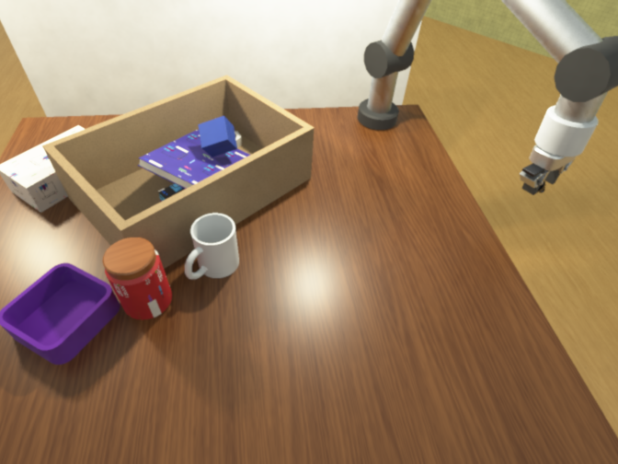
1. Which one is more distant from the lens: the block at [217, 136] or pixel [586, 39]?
the block at [217, 136]
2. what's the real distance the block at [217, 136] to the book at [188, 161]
around 7.0 centimetres
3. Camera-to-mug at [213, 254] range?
around 62.5 centimetres
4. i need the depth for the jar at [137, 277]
around 54.1 centimetres
